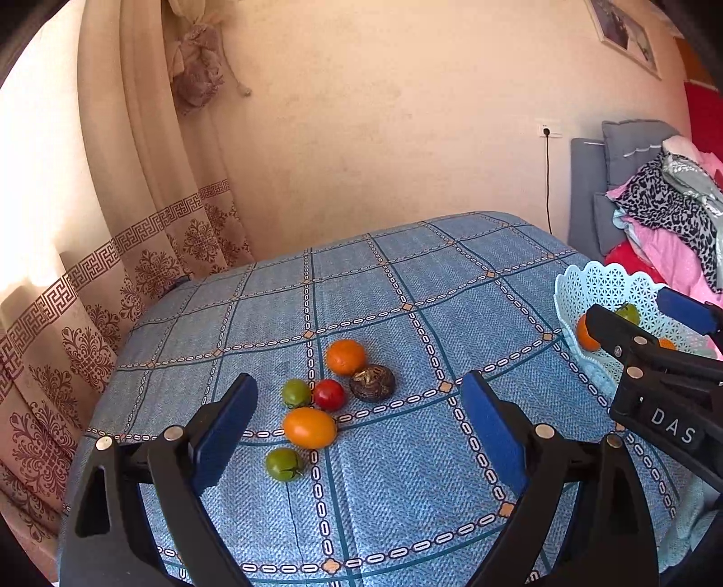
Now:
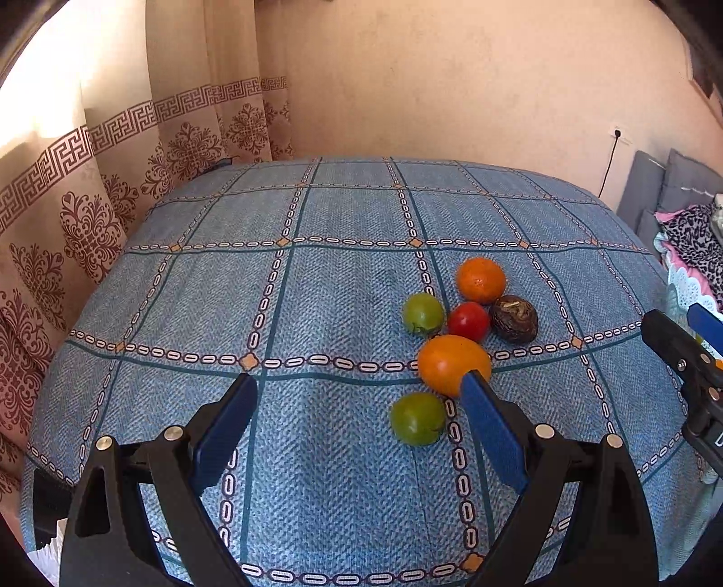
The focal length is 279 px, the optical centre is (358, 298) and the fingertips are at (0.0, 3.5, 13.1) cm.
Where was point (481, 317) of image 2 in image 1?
[335, 388]
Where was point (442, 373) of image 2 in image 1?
[294, 434]
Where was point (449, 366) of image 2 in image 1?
[303, 429]
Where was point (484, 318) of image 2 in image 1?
[337, 389]
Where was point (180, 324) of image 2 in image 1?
[157, 419]
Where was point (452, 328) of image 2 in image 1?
[316, 401]
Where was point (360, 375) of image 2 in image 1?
[257, 439]
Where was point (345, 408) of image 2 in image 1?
[247, 461]
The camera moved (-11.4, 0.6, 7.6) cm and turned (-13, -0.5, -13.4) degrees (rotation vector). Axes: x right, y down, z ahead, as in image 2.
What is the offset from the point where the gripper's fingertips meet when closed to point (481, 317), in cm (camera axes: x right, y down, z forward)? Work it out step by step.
Match in image 1: (335, 388)
Lens distortion: too large to triangulate
Estimated depth ~ 17.3 cm
Right of the camera ~ 8.2 cm
Down from the camera ~ 1.3 cm
Offset = (right, down, depth) - fingertips = (8.2, 1.3, 17.3) - (0.0, 3.5, 13.1) = (8.2, -2.2, 4.2) cm
Would the fingertips close on that exact spot? no
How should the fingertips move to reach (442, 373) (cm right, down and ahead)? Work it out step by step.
Match in image 1: (294, 434)
Lens distortion: too large to triangulate
Estimated depth ~ 14.2 cm
Right of the camera ~ 4.5 cm
Down from the camera ~ 4.1 cm
Offset = (right, down, depth) - fingertips = (4.5, 4.1, 14.2) - (0.0, 3.5, 13.1) = (4.5, 0.6, 1.1) cm
Would the fingertips close on that exact spot? maybe
